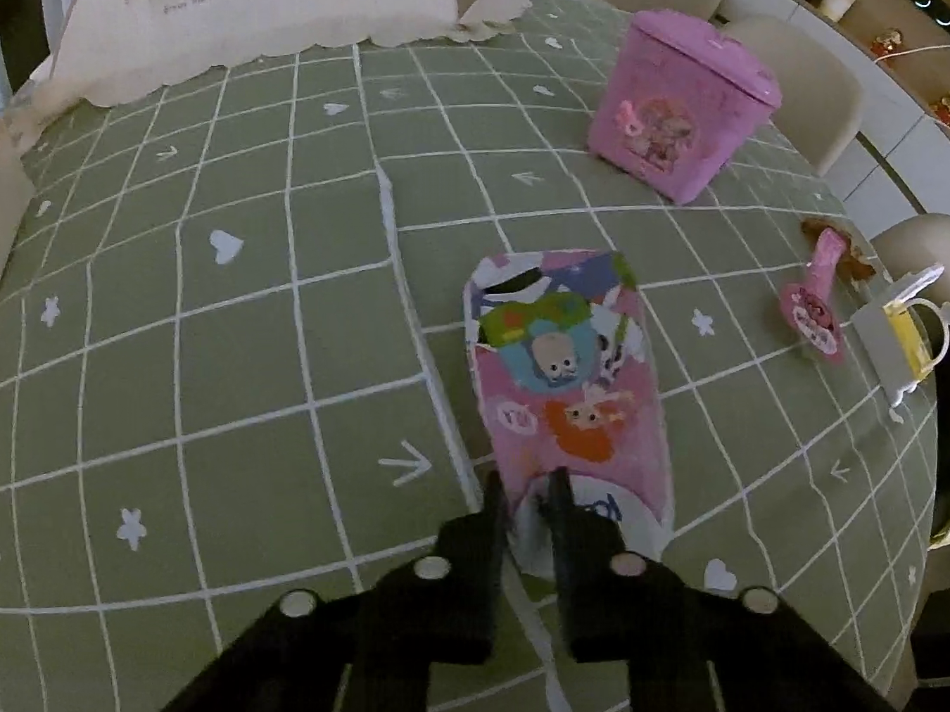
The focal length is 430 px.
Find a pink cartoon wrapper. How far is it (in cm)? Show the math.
Location: (561, 359)
Opposite edges: (484, 423), (657, 392)
Span in the image = √((657 - 484)² + (423 - 392)²) = 176 px
Physical span ≈ 5.7 cm
Distance = focal length · physical span / span in the image = 430 · 5.7 / 176 = 13.9 cm
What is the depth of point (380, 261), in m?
0.151
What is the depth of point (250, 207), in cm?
14.6
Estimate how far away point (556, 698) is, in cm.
10.5
